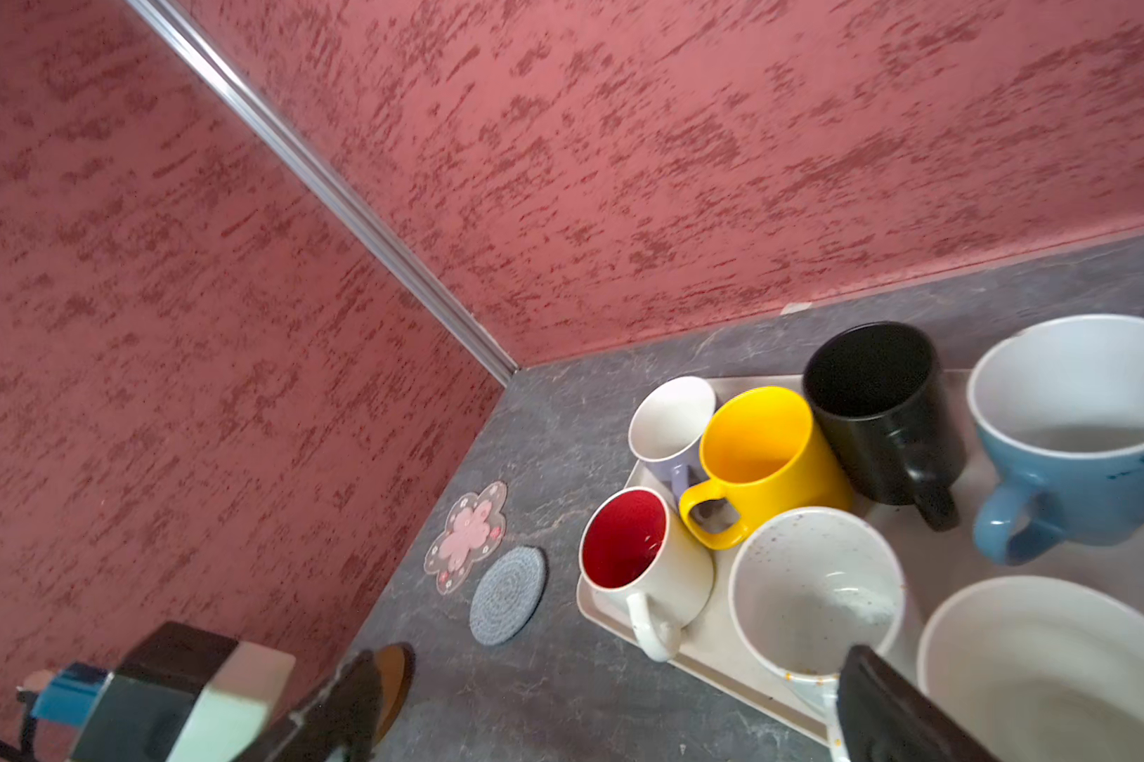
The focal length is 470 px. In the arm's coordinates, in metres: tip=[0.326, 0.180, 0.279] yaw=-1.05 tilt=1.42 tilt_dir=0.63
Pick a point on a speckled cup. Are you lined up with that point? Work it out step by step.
Speckled cup: pixel (815, 587)
Spot straight below the gripper: below the picture
Error right in the picture ≈ 0.012 m
Error up in the picture ≈ 0.141 m
Picture right, in the arm's axes = (cos(yaw), sin(yaw)) = (cos(-1.05), sin(-1.05)) = (0.498, -0.867)
Picture up, in the arm's axes = (-sin(yaw), cos(yaw)) = (0.867, 0.498)
Move = error right · picture right + error up · picture up = 0.012 · (0.498, -0.867) + 0.141 · (0.867, 0.498) = (0.128, 0.060) m
New position = tip + move = (0.326, 0.180) + (0.128, 0.060) = (0.454, 0.240) m
Length of the move = √(0.128² + 0.060²) = 0.141 m
Lined up (within 0.02 m)? 0.141 ≥ 0.02, so no
